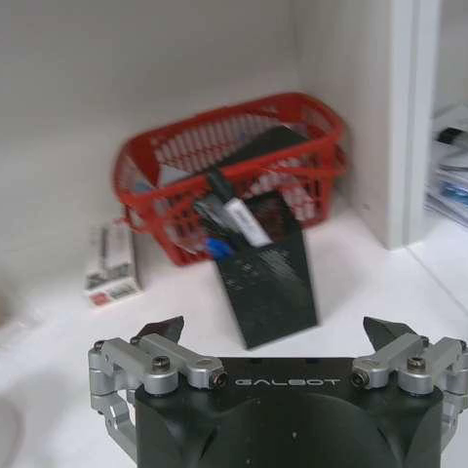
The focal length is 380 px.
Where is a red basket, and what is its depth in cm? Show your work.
Pixel: (302, 171)
Edges: (126, 210), (336, 144)
Apparent span = √((336 - 126)² + (210 - 144)²) = 220 px
Real span ≈ 22.3 cm
Depth = focal length · real span / apparent span = 380 · 22.3 / 220 = 38.5 cm
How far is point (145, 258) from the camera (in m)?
0.476
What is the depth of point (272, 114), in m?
0.521
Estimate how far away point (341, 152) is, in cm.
43.1
